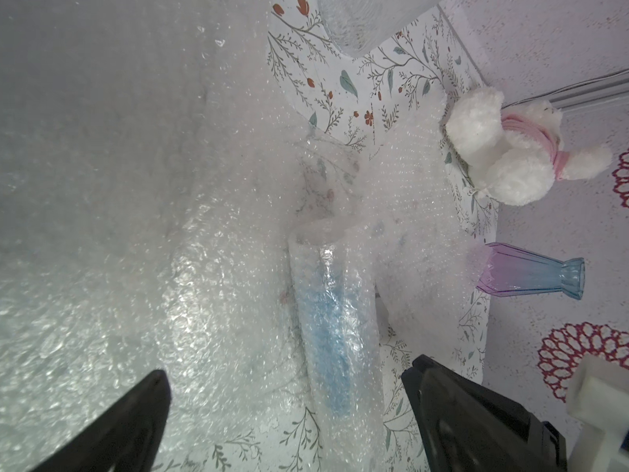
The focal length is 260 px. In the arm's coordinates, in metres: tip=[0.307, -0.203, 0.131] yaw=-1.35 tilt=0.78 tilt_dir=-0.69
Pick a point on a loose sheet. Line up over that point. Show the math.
Loose sheet: at (82, 204)
Spot straight below the gripper: (195, 306)
Gap right in the image ≈ -0.062 m
Gap up in the image ≈ 0.065 m
Image right, in the arm's axes = (cos(yaw), sin(yaw)) = (cos(-1.35), sin(-1.35)) = (0.219, -0.976)
Image up, in the arm's axes = (-sin(yaw), cos(yaw)) = (0.976, 0.219)
Move = gap right × image right + gap up × image up = -0.062 × (0.219, -0.976) + 0.065 × (0.976, 0.219) = (0.050, 0.075) m
New position = tip + move = (0.307, -0.203) + (0.050, 0.075) = (0.357, -0.128) m
Length of the move = √(0.050² + 0.075²) = 0.090 m
Lined up before the move (within 0.02 m)? 0.090 ≥ 0.02, so no
